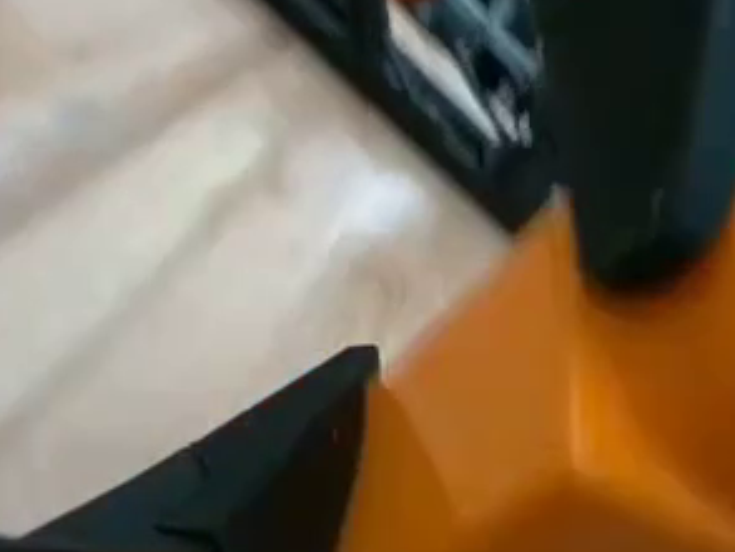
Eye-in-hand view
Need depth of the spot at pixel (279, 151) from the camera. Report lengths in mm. I'd estimate 445 millimetres.
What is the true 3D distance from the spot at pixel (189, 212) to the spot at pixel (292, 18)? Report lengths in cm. The distance is about 21.5 centimetres.
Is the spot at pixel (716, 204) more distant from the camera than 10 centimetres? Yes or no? No.
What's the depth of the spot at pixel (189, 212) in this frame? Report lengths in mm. That's 372 millimetres.
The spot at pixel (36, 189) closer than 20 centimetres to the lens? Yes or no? No.
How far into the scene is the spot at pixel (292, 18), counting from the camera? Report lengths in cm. About 53.5 centimetres from the camera.
